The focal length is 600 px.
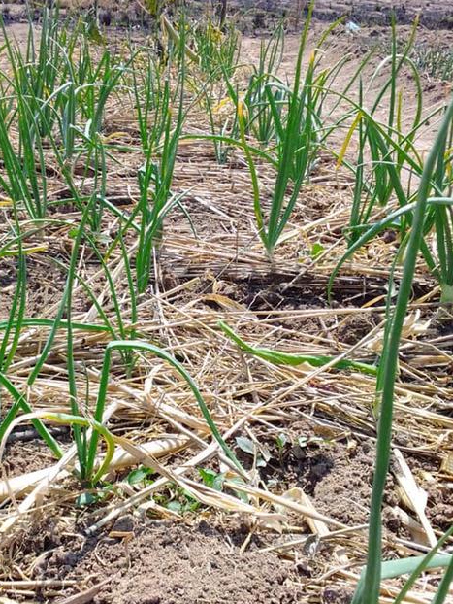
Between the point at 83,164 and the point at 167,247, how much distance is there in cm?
88

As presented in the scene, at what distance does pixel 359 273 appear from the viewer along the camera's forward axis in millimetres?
1729

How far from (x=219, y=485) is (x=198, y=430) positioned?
6.0 inches

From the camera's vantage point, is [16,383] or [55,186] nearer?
[16,383]

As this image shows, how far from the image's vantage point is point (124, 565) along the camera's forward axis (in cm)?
80

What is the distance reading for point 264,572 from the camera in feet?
2.58

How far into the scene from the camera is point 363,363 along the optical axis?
125 cm

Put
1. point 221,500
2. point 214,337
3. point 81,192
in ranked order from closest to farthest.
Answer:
point 221,500 < point 214,337 < point 81,192

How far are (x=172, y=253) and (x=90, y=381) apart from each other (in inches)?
25.8

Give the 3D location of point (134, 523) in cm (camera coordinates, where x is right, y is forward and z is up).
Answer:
(-14, 87, -33)

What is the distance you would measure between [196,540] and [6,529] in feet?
0.91

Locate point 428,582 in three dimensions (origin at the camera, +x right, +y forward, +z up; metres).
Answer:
(0.28, 0.82, -0.39)

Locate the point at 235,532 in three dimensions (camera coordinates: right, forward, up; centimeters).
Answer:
(1, 88, -34)

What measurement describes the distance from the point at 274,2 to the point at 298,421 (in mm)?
15542

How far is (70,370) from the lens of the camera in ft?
3.02

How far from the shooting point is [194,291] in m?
1.62

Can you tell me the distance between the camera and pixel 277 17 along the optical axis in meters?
11.0

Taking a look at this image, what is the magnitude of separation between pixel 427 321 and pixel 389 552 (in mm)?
728

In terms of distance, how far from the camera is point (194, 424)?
1.09m

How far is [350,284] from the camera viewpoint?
1.69 meters

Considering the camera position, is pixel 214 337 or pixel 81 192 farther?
pixel 81 192

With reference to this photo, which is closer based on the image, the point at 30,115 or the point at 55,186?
the point at 30,115

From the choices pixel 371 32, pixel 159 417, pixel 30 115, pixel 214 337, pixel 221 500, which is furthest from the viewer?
pixel 371 32
